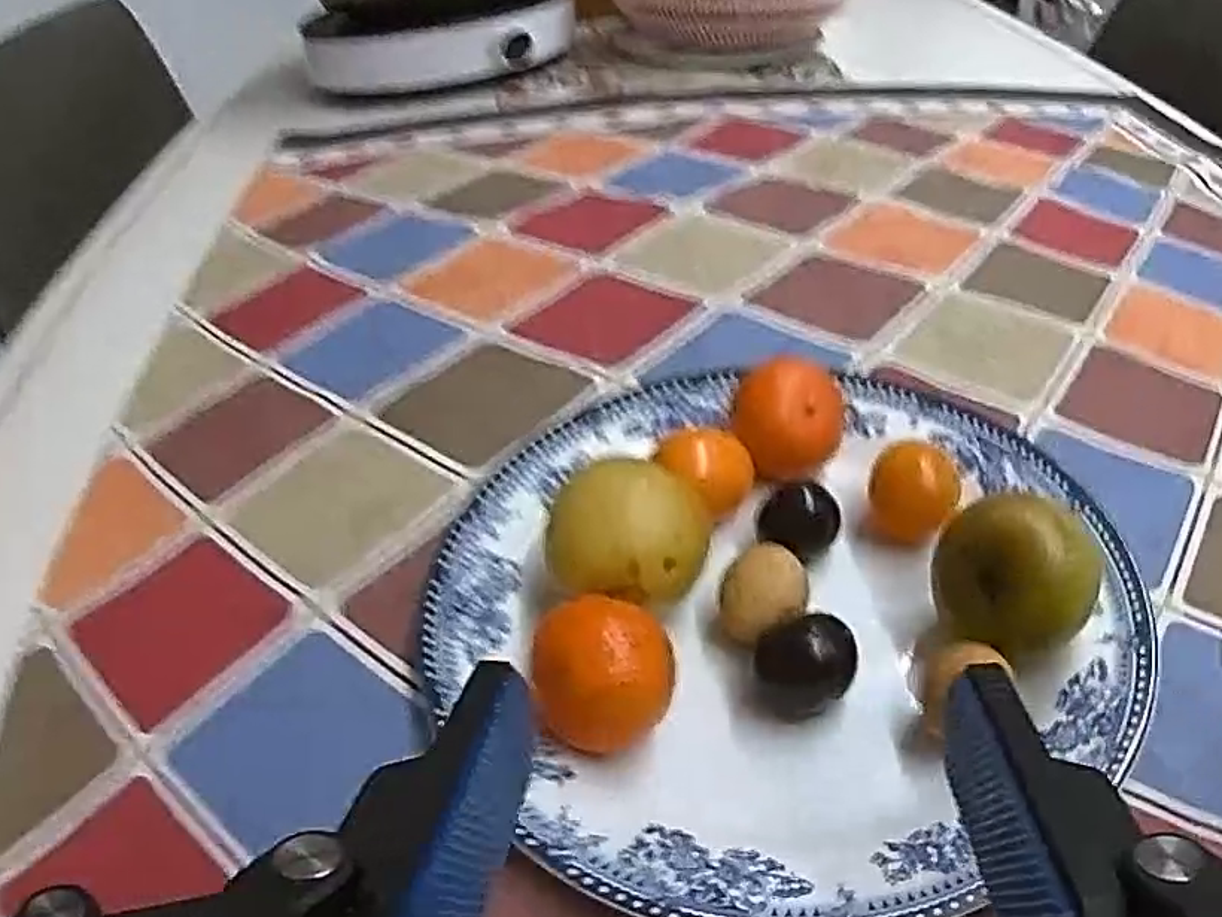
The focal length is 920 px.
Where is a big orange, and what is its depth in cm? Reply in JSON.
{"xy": [602, 658], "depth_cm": 21.9}
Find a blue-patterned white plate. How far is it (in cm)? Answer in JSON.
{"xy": [751, 826], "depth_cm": 21.2}
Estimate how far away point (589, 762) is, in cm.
22.5
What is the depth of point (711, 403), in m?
0.339
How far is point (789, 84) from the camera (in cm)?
69.4
